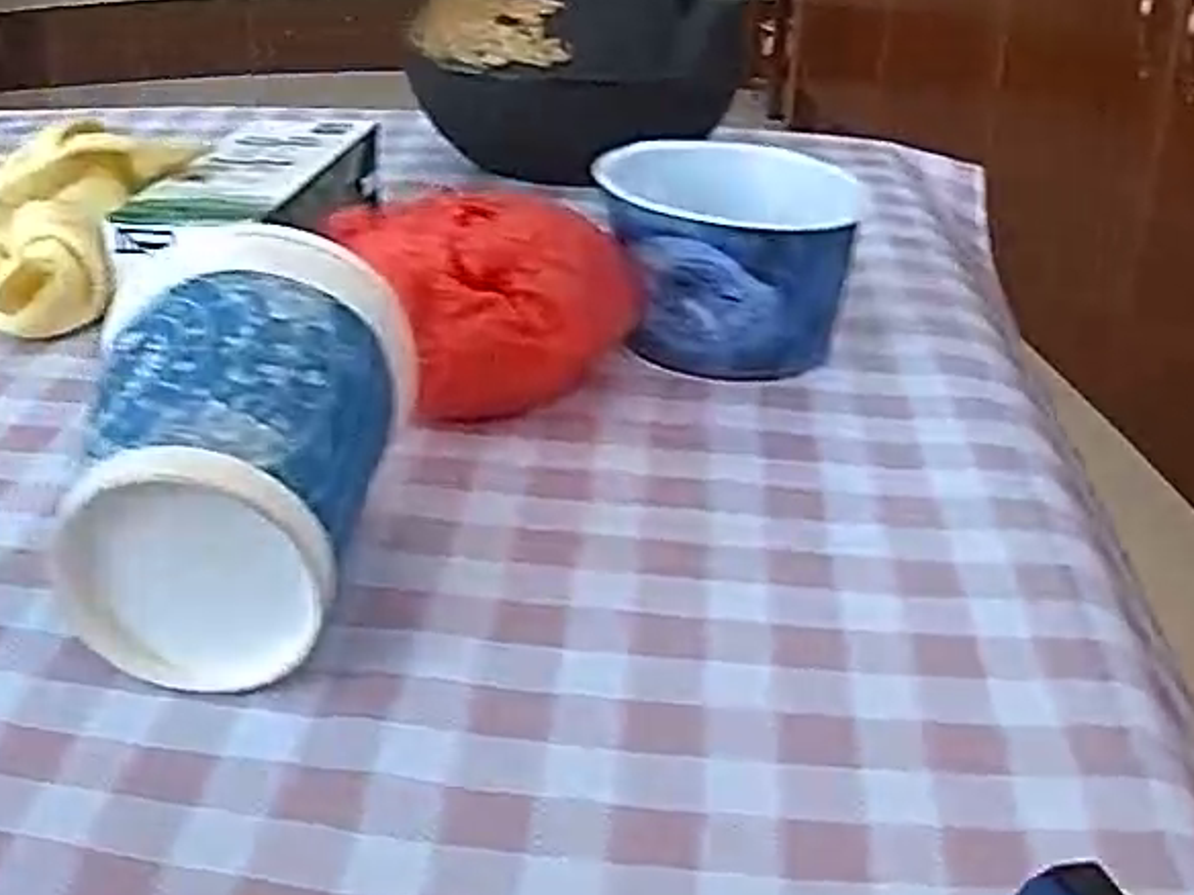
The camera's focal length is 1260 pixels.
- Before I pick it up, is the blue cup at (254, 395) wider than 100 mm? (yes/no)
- no
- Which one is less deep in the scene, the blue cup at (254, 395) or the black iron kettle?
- the blue cup
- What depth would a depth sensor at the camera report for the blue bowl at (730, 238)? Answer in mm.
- Approximately 329 mm.
